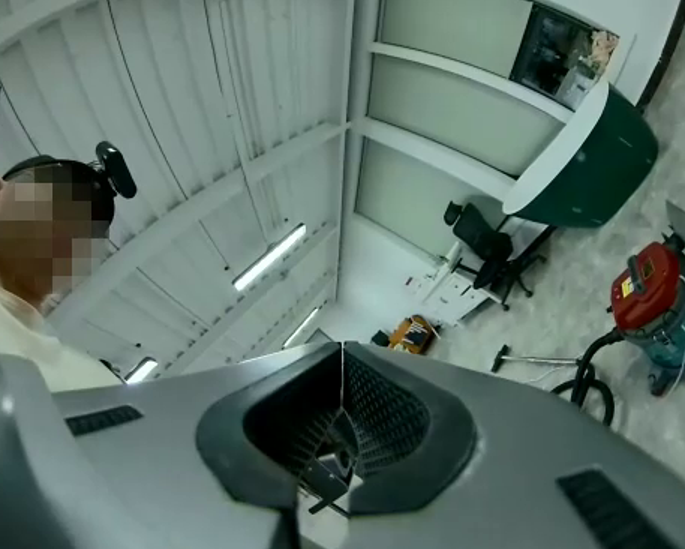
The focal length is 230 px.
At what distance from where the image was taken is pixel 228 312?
10.469 ft

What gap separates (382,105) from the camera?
7.293 feet

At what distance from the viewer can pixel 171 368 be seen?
2.726 meters

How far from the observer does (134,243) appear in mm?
1446

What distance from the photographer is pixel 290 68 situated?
1544mm

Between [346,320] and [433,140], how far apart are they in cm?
542.1

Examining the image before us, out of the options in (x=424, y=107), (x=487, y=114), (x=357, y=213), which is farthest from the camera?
(x=357, y=213)

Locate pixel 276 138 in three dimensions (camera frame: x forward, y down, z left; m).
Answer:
(2.034, -1.396, 0.699)

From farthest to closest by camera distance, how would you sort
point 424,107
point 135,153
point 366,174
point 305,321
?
point 305,321 > point 366,174 > point 424,107 > point 135,153

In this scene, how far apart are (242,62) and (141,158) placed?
1.071m

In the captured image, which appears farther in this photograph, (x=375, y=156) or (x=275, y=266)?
(x=275, y=266)

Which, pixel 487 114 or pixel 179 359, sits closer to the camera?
pixel 487 114

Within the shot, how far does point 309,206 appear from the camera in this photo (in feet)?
10.730

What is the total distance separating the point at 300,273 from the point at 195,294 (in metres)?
2.196

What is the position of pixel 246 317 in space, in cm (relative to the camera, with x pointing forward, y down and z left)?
(374.8, 76.4, 162.9)

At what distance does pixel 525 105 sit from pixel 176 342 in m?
4.704

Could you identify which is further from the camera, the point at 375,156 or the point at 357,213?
the point at 357,213

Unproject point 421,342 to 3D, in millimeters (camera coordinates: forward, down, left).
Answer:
(4363, 1373, -1552)

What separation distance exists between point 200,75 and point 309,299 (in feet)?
15.233

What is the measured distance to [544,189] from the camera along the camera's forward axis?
1.154m

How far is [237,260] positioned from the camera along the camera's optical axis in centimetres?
269.4

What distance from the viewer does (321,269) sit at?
16.802 ft

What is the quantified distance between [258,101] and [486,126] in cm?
223.2
